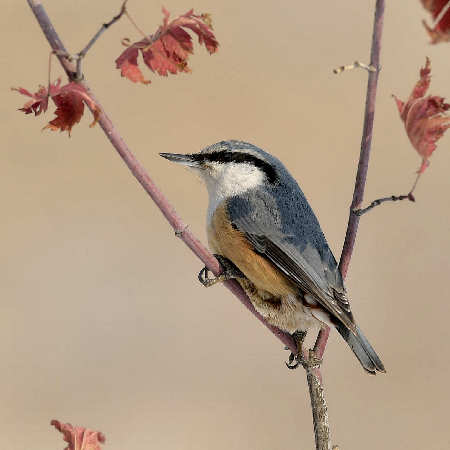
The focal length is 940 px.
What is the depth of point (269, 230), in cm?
39.2
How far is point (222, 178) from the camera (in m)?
0.413
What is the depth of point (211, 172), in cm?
41.3
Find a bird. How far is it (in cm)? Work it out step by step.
Pixel: (273, 244)
Opposite edges: (206, 146), (369, 374)
Apparent size = sqrt((369 - 206)^2 + (374 - 146)^2) = 280 px
Actual size: about 11.6 cm
Depth = focal length * actual size / apparent size = 940 * 11.6 / 280 = 38.9 cm
